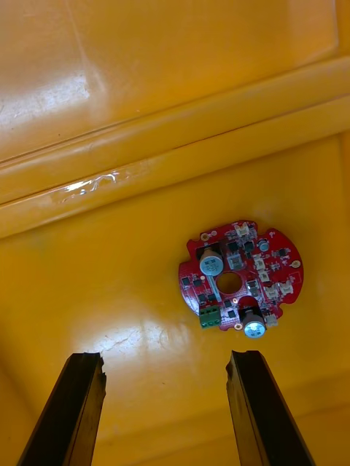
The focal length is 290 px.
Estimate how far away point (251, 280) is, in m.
0.21
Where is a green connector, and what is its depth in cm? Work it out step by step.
Position in the image: (211, 316)
Edges: (199, 319), (220, 314)
Span in the image = sqrt((220 - 199)^2 + (319 - 314)^2) = 22 px
Real span: about 1.7 cm
Distance from the camera = focal length * real span / span in the image = 290 * 1.7 / 22 = 22.4 cm
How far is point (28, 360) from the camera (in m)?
0.24
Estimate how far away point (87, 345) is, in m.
0.24
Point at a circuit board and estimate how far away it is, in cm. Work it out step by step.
Position in the image: (269, 271)
Edges: (180, 280), (302, 270)
Span in the image = sqrt((302 - 180)^2 + (280 - 270)^2) = 122 px
Real span: about 9.0 cm
Distance from the camera = focal length * real span / span in the image = 290 * 9.0 / 122 = 21.4 cm
